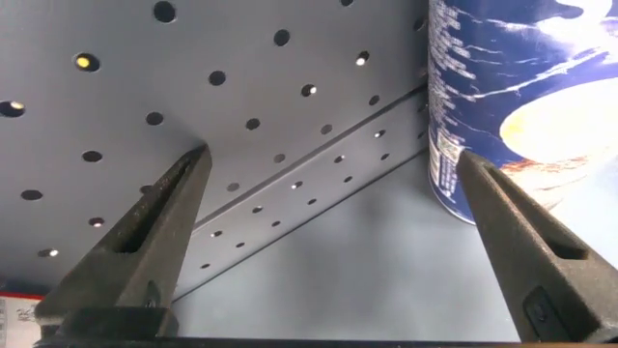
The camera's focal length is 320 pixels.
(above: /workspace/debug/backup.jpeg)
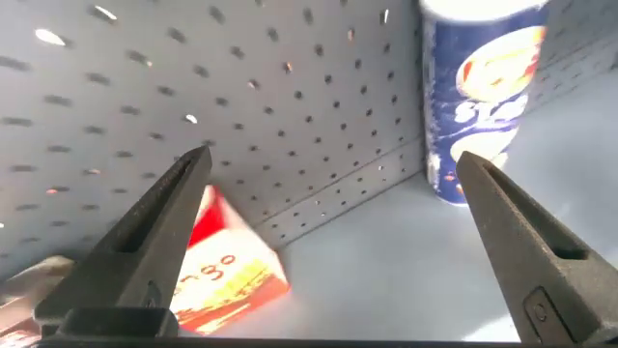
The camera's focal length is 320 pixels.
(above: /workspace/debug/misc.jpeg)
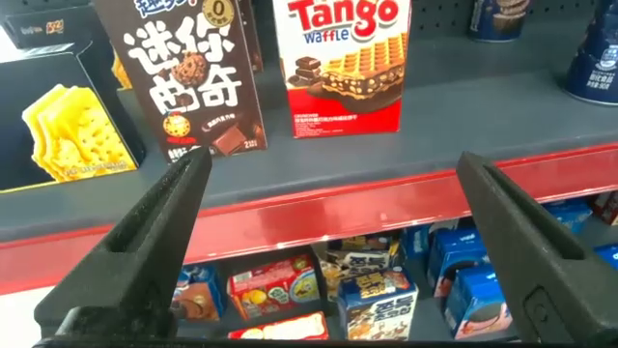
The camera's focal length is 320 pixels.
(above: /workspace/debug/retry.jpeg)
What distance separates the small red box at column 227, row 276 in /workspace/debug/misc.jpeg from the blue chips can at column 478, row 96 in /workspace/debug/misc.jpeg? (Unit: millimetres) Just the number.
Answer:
227
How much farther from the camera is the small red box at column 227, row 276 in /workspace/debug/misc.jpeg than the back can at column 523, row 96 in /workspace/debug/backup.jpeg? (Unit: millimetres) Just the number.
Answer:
161
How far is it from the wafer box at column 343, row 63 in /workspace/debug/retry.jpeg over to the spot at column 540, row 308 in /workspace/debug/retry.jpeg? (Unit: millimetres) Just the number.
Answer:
215
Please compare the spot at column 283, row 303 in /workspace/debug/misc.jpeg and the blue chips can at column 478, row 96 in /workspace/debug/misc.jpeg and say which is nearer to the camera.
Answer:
blue chips can at column 478, row 96 in /workspace/debug/misc.jpeg
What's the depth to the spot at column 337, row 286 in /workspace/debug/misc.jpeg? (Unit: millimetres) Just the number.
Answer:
308
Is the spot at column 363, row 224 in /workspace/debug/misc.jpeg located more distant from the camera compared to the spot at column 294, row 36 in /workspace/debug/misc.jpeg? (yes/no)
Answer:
Yes
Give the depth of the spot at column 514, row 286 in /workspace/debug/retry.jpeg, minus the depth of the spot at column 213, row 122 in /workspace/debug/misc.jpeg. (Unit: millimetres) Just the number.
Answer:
-135
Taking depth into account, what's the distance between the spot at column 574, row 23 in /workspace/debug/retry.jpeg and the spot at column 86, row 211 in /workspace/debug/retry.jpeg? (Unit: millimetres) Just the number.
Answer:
697
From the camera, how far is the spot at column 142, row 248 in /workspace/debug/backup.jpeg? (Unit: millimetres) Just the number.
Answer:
79
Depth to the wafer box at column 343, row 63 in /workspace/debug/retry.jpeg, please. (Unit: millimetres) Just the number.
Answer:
251
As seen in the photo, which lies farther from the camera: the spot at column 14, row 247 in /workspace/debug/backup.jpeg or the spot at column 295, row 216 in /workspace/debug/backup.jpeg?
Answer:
spot at column 295, row 216 in /workspace/debug/backup.jpeg
